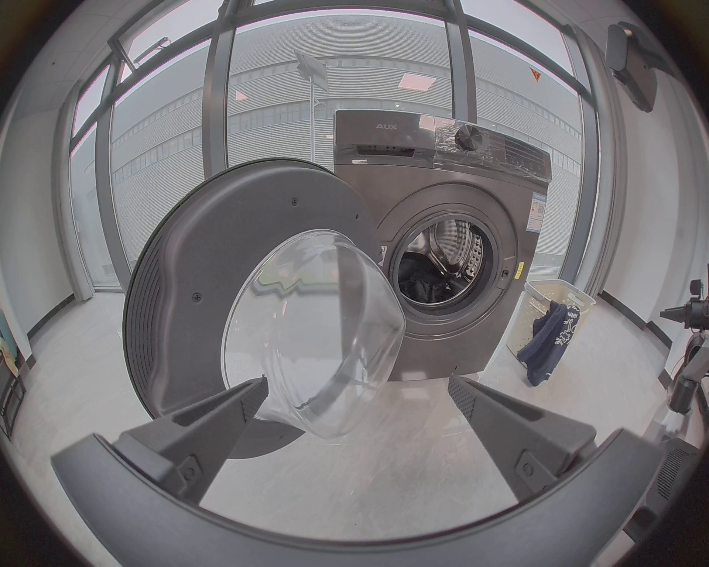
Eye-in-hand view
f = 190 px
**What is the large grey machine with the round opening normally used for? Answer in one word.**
Washing

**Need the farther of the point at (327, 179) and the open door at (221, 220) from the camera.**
The point at (327, 179)

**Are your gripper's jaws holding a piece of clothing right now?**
No, there is nothing between your gripper's jaws.

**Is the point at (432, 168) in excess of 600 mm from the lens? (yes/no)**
No

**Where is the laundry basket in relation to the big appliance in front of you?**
The basket is on the floor next to the washing machine, to its right.

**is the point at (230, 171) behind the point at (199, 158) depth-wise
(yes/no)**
No

